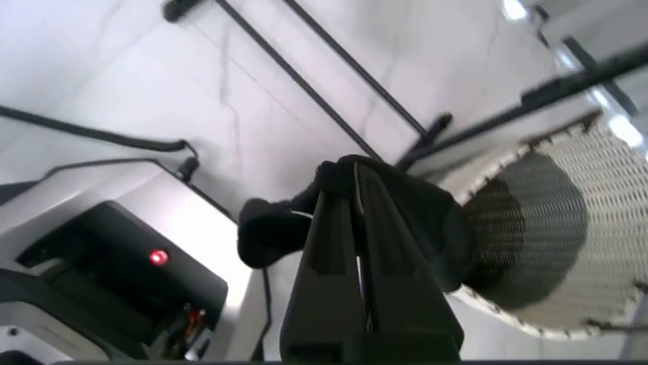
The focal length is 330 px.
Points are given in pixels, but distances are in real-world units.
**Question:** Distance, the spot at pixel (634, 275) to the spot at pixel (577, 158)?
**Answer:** approx. 0.237 m

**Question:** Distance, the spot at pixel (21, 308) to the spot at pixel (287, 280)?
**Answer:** approx. 0.588 m

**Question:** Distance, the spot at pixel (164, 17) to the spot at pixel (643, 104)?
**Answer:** approx. 1.584 m

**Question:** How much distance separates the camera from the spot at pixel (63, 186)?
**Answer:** approx. 0.528 m

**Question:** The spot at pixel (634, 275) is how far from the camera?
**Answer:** approx. 0.571 m

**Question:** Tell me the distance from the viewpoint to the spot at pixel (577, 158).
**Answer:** approx. 0.671 m

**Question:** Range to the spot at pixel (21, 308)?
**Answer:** approx. 0.298 m

